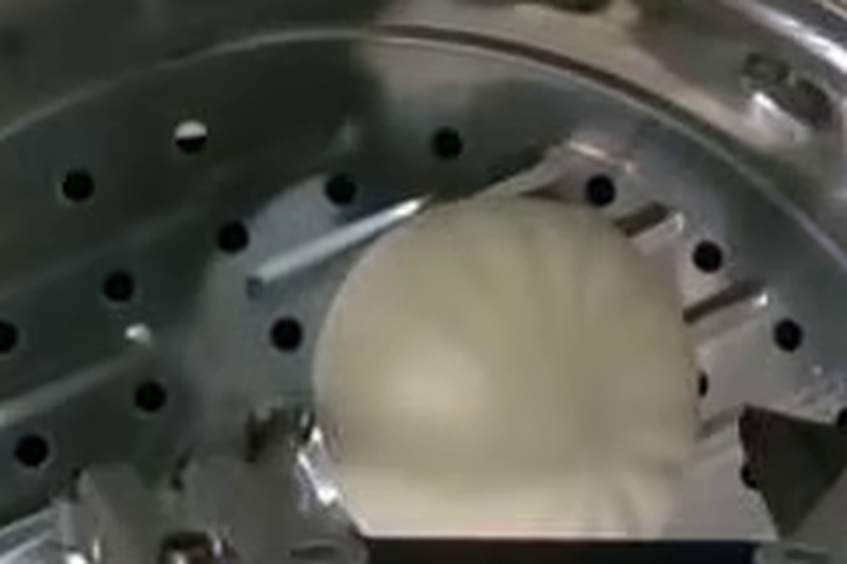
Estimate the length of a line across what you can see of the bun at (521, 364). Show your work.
True size ≈ 8.1 cm
Edge pixels: (316, 364), (698, 364)
Size in pixels = 698 - 316 = 382 px
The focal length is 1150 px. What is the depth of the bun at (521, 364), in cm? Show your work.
Distance = focal length · true size / size in pixels = 1150 · 8.1 / 382 = 24.4 cm
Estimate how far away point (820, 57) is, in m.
0.199
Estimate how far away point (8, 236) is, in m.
0.232
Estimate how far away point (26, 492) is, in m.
0.224
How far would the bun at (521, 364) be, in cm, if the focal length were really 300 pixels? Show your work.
Distance = focal length · true size / size in pixels = 300 · 8.1 / 382 = 6.4 cm
